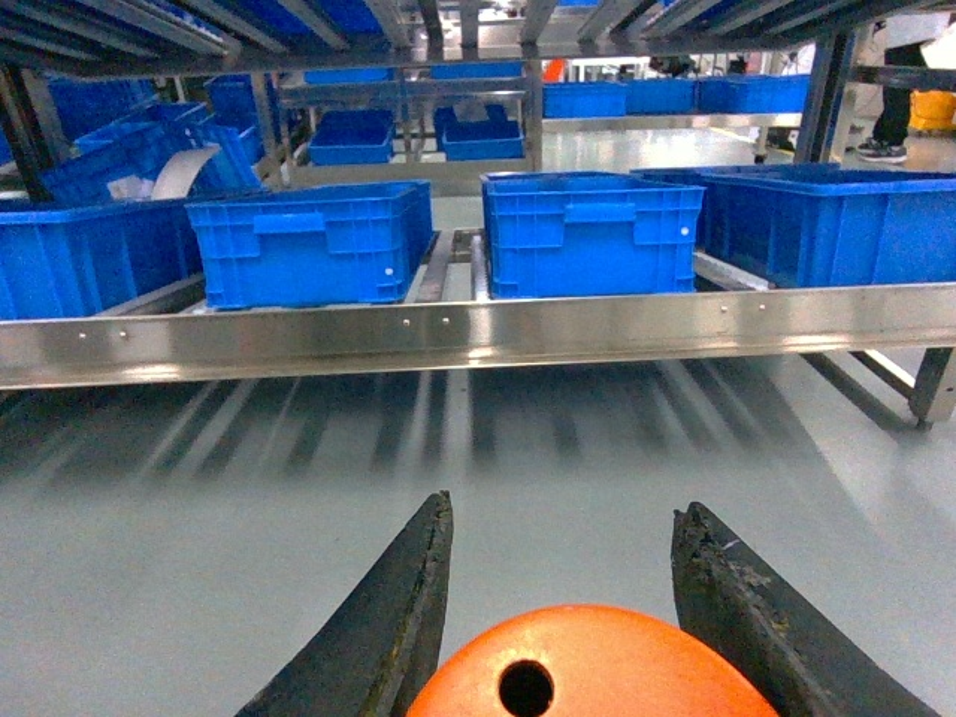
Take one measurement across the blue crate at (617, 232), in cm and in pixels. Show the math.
Actual size: about 30.8 cm
Edges: (488, 236), (693, 231)
Size in the image = sqrt((693 - 488)^2 + (236 - 231)^2) = 205 px
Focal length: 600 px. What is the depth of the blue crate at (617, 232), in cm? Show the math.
Distance from the camera = focal length * actual size / size in the image = 600 * 30.8 / 205 = 90.1 cm
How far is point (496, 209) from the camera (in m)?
0.866
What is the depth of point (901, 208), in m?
0.873
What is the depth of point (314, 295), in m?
0.960
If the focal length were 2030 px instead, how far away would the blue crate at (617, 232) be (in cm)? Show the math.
Distance from the camera = focal length * actual size / size in the image = 2030 * 30.8 / 205 = 305.0 cm
